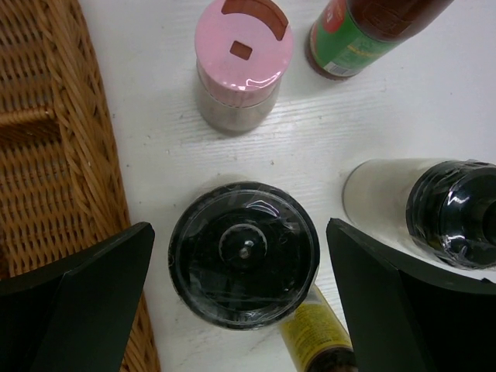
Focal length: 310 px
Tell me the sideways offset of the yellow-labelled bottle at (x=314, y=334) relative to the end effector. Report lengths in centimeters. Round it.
Just about 4 cm to the right.
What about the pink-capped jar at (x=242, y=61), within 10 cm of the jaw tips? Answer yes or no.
Yes
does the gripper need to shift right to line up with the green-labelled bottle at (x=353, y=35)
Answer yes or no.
Yes
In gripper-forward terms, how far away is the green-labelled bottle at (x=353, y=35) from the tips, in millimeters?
Roughly 104 mm ahead of the tips.
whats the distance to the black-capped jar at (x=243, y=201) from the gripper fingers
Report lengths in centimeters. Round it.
Distance is 3 cm.
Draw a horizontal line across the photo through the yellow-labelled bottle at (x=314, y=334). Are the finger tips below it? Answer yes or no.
No.
